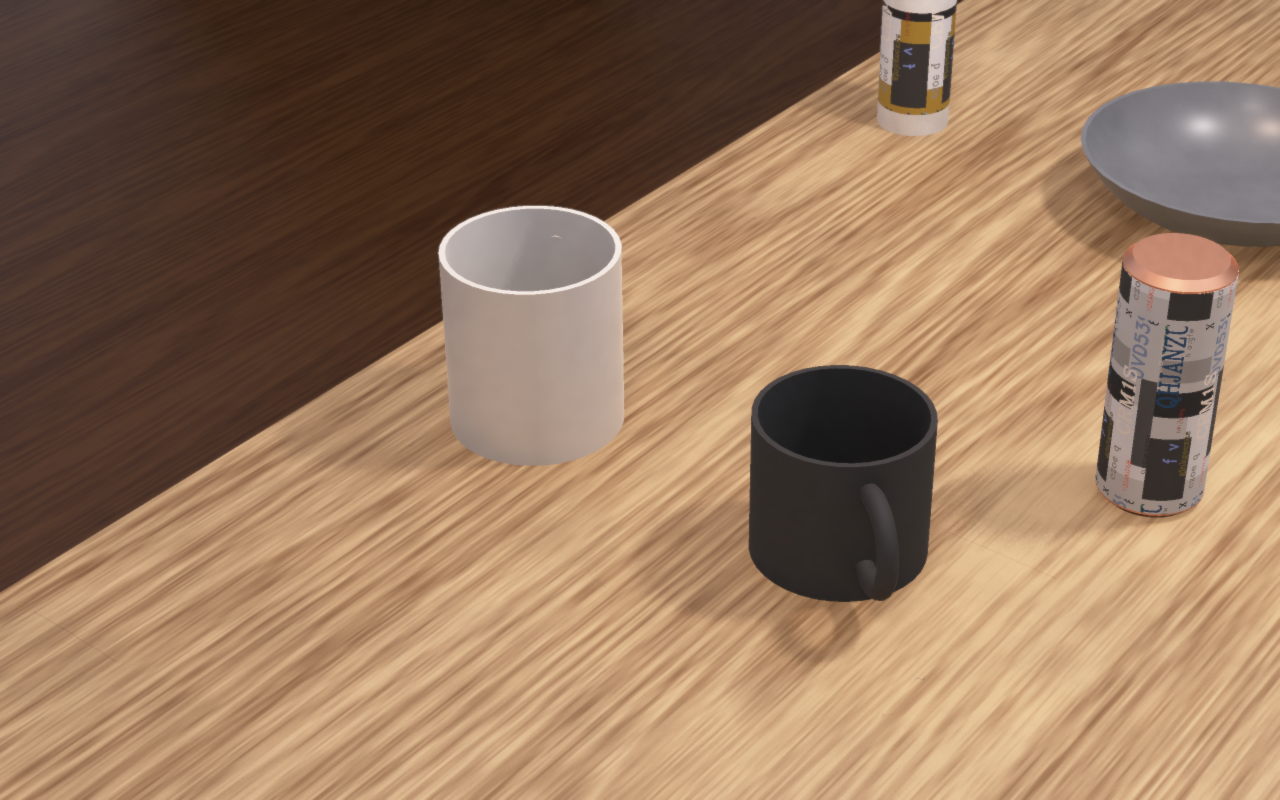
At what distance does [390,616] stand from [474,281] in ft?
0.687

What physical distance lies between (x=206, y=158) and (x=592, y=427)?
224.0cm

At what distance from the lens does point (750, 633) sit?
39.45 inches

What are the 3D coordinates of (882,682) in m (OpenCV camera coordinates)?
(0.108, 0.125, 0.972)

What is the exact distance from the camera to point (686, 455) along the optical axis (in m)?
1.124

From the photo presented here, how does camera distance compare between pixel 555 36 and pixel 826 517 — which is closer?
pixel 826 517

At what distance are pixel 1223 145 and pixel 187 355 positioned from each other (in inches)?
66.10

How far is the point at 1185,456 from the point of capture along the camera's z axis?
3.447 feet

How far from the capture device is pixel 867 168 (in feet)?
4.568

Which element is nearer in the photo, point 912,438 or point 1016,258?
point 912,438

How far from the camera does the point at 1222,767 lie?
0.924 meters

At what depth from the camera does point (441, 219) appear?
307.1 centimetres

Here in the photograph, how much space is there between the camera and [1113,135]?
1368mm

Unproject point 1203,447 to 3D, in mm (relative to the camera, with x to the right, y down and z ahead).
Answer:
(272, 23, 1055)

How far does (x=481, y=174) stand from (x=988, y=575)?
2.224 m

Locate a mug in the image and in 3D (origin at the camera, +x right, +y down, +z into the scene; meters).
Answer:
(841, 505), at (0.091, 0.048, 0.991)

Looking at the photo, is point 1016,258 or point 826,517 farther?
point 1016,258

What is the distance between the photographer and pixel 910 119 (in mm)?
1424
